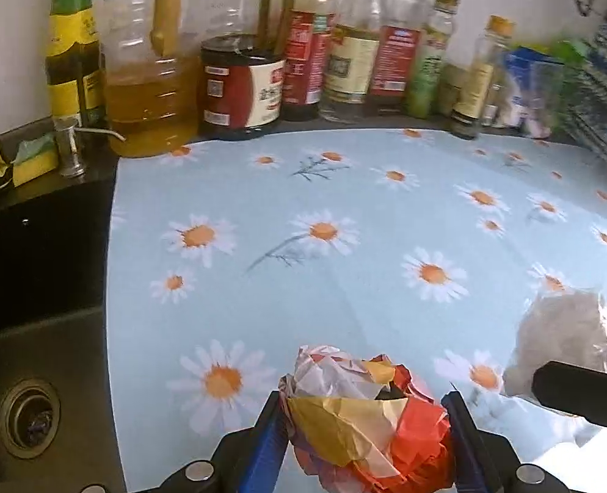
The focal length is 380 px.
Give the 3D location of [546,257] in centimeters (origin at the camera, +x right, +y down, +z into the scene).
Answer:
(25.3, 0.3, 33.7)

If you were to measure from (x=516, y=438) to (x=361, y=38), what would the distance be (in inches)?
17.67

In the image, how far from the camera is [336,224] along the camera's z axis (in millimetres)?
338

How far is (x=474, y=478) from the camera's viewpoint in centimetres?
6.8

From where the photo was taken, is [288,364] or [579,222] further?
[579,222]

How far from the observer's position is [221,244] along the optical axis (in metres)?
0.307

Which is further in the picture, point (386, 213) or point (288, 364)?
point (386, 213)

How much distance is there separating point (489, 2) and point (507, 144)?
26.0 centimetres

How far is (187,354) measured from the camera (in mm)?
230

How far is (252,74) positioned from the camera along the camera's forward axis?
0.387 meters

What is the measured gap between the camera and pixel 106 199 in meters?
0.389

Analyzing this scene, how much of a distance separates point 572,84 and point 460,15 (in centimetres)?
32.4

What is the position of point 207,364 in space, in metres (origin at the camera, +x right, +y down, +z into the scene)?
(-0.063, 0.072, 0.225)

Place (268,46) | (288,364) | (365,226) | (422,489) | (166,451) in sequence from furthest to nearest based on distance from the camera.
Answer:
(268,46) → (365,226) → (288,364) → (166,451) → (422,489)

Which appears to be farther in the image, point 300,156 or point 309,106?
point 309,106

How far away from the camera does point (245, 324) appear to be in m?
0.251

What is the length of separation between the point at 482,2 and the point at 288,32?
0.361 m

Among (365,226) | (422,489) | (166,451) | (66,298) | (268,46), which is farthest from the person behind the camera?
(66,298)

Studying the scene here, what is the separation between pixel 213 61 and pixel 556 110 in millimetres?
637

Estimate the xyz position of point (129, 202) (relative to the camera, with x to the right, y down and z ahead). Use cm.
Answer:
(-17.1, -4.8, 34.1)

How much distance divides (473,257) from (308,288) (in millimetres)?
160

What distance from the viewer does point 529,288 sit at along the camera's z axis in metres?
0.298

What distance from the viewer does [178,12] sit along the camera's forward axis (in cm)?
31.7
